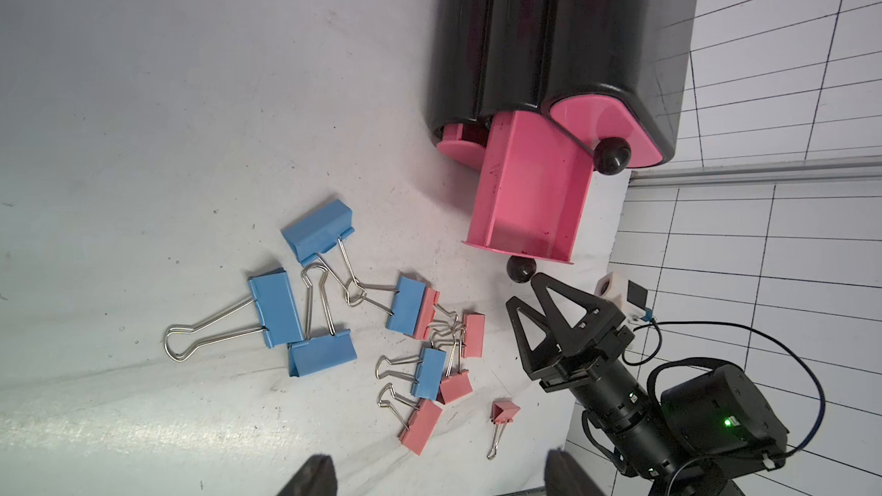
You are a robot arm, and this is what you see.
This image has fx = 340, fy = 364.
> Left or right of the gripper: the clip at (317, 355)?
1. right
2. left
2
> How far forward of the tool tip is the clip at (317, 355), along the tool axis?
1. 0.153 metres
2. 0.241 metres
1
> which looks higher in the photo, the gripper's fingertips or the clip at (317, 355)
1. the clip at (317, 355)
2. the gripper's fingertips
1
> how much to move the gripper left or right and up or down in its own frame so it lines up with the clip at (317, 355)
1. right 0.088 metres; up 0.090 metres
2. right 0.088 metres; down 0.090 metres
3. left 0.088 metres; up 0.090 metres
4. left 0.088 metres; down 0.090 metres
4
